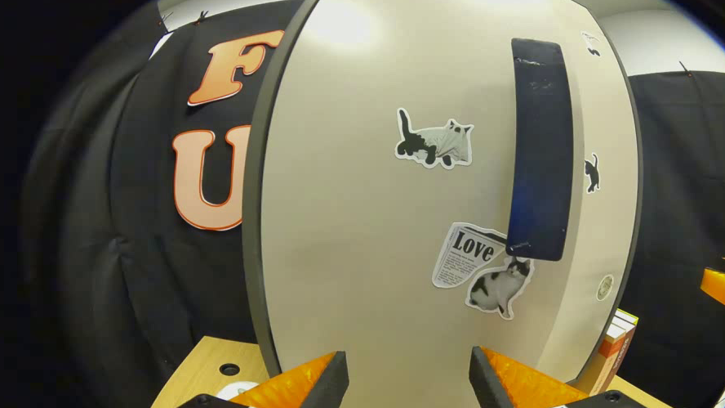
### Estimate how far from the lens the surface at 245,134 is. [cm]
I'd say 63.0 cm.

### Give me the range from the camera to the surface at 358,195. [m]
Close to 0.202 m.

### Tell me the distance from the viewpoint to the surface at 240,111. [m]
The camera is 0.627 m from the surface at 240,111.

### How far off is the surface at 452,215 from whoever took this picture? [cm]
20.5 cm or so.

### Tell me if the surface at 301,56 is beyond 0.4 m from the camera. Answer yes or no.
No

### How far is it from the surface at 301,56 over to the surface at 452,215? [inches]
Roughly 8.2 in in a straight line.

